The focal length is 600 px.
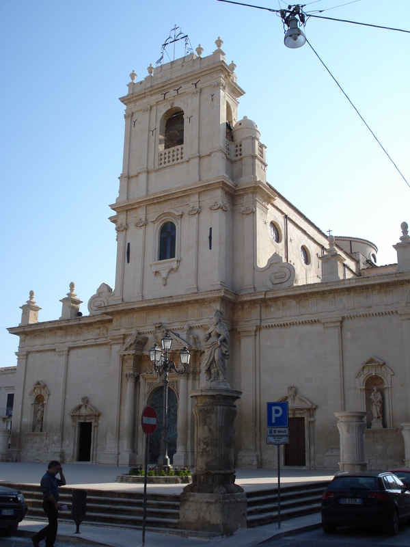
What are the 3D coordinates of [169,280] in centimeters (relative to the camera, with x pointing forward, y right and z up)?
(2941, -177, -35)

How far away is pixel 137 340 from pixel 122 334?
1409 mm

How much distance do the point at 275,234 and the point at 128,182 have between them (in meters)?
8.47

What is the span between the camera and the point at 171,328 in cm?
2806

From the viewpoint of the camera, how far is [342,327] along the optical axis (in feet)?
82.0

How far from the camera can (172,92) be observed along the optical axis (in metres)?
32.3

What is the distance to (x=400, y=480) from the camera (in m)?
14.1

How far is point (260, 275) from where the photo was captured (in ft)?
92.0

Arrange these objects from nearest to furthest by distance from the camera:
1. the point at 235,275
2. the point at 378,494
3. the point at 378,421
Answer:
the point at 378,494, the point at 378,421, the point at 235,275

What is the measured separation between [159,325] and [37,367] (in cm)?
1032

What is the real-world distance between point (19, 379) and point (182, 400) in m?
12.7

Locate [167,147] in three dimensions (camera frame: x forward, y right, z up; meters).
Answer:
(33.72, -2.10, 7.12)

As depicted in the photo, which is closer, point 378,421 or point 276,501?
point 276,501

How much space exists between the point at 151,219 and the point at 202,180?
3.53m

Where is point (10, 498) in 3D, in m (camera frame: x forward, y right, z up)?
(11.75, -3.82, -4.42)

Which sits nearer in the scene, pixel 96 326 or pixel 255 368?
pixel 255 368

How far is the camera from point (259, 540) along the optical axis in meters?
10.8

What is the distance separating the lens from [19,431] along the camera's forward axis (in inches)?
1310

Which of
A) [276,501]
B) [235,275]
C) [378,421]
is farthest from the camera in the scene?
[235,275]

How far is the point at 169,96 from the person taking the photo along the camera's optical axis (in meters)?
32.3

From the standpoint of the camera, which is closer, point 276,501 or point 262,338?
point 276,501

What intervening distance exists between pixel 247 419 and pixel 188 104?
16.5m

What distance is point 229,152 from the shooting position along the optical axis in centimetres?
3077
